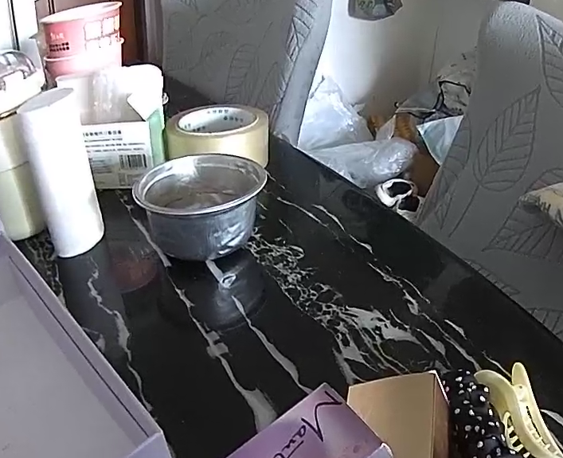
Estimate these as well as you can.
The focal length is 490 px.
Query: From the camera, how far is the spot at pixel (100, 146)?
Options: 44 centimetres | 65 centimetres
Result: 44 centimetres
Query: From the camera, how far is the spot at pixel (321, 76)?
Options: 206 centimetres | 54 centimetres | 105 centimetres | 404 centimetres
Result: 206 centimetres
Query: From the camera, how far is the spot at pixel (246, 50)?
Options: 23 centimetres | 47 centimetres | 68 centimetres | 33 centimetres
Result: 68 centimetres
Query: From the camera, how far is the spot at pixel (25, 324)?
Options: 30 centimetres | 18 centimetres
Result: 30 centimetres
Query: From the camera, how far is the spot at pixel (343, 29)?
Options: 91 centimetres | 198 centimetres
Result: 198 centimetres
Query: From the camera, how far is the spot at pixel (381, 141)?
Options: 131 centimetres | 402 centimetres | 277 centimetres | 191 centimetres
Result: 191 centimetres
